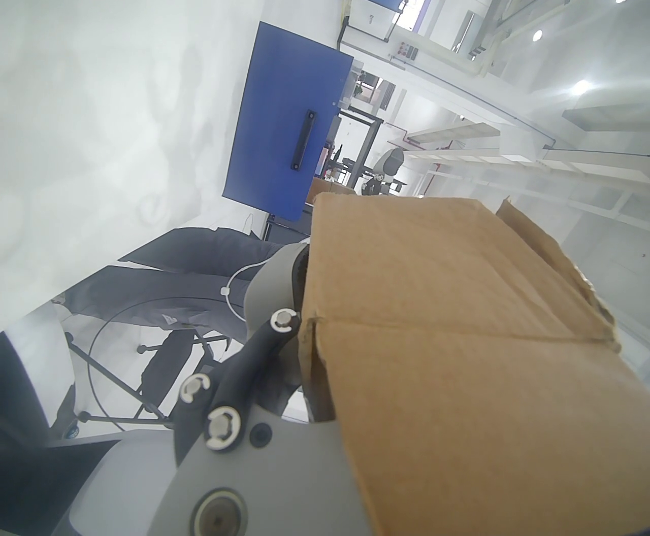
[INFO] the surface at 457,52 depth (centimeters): 462
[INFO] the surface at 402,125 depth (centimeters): 647
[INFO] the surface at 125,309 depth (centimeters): 76
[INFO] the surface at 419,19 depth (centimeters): 445
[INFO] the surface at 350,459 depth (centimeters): 5
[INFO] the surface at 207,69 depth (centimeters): 34
